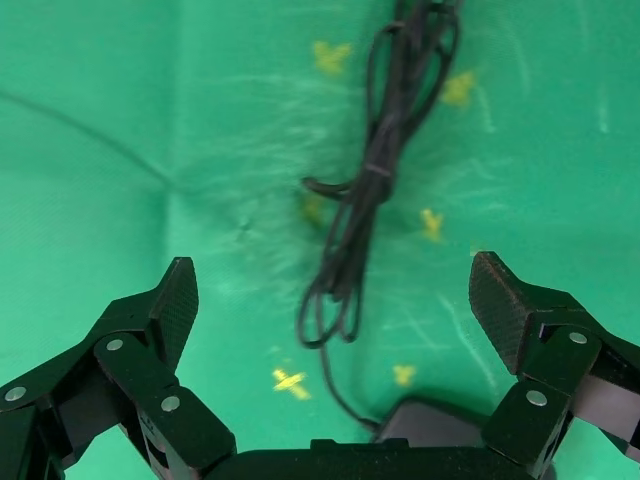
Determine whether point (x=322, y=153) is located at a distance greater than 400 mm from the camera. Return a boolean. false
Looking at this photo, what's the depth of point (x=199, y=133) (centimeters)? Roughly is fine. 16 cm
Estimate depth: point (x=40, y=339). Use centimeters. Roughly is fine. 17 cm
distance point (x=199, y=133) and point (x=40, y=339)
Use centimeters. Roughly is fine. 11 cm
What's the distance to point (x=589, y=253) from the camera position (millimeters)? 178 mm
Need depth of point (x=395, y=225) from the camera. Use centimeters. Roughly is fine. 18 cm
